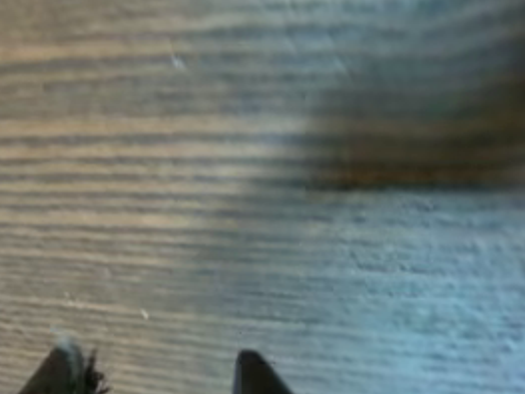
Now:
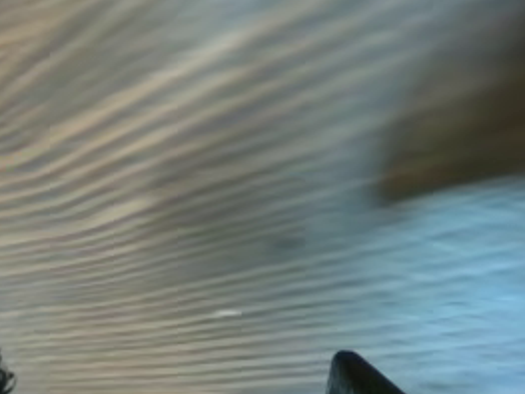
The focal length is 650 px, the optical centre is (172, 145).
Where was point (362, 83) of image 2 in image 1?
out of view
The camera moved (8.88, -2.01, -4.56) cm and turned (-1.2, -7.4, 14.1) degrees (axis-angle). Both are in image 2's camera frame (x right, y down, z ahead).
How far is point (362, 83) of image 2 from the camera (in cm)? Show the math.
Same point in image 1: out of view, so can't triangulate
Estimated depth ≈ 10.3 cm
